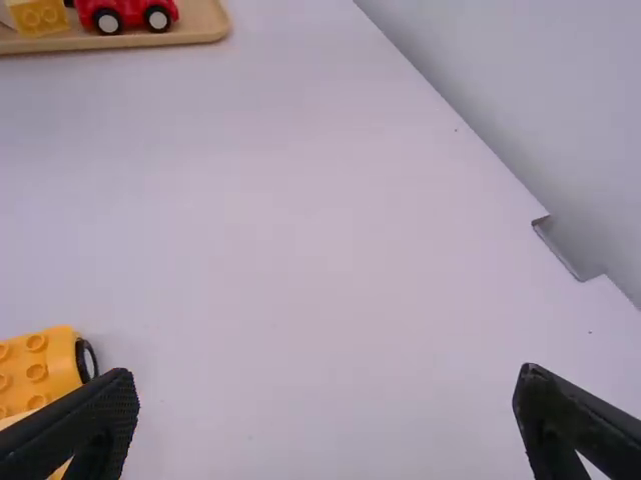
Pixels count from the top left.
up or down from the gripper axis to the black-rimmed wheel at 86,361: down
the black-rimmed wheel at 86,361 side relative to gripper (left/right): left
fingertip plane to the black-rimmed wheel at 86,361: 3.6 in
